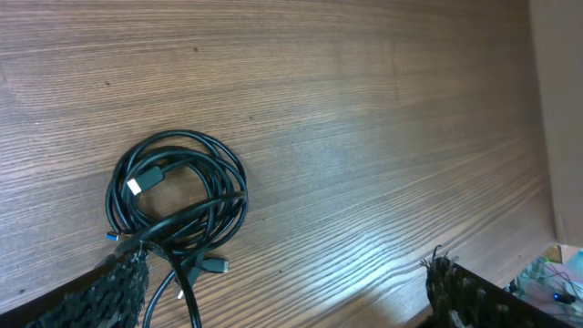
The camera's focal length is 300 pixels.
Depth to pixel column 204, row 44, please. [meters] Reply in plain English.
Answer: Close to 0.306 m.
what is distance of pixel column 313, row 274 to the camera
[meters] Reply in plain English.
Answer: I'd say 0.369 m.
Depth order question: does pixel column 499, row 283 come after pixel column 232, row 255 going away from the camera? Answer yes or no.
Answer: yes
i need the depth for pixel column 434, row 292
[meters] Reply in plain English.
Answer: Approximately 0.092 m.
